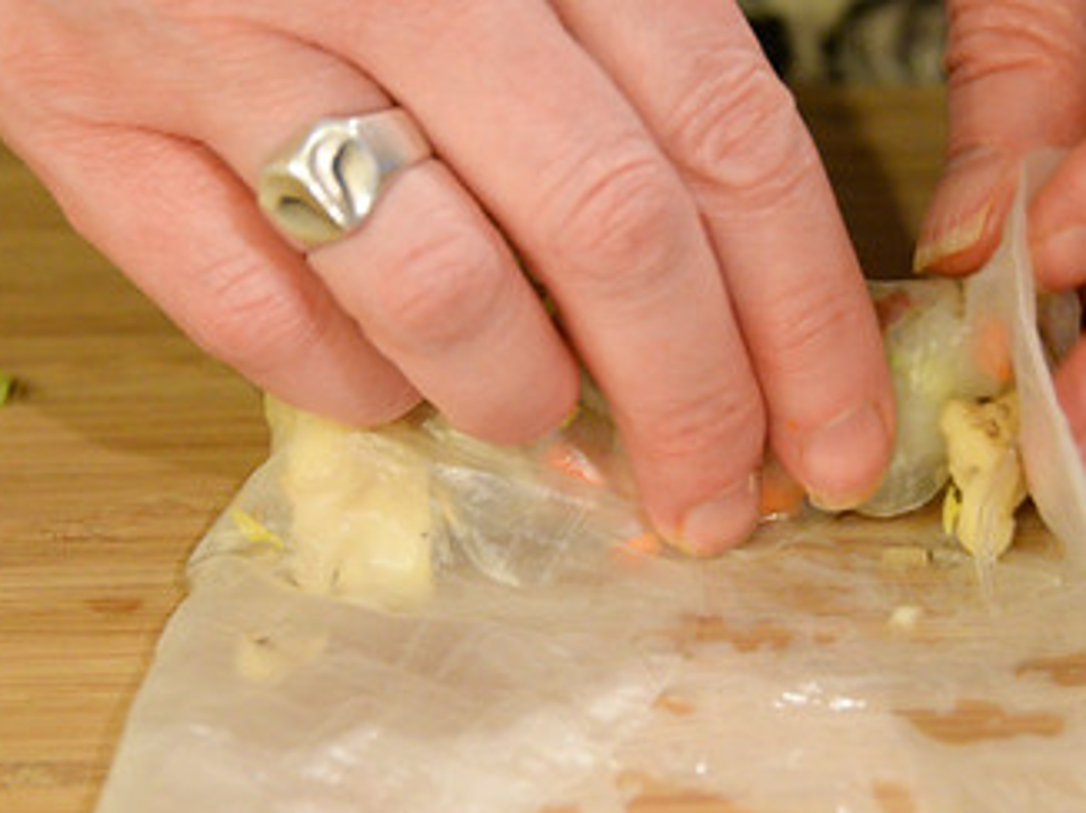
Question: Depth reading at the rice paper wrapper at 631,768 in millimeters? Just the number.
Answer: 408

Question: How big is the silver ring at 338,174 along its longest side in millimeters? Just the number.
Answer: 24

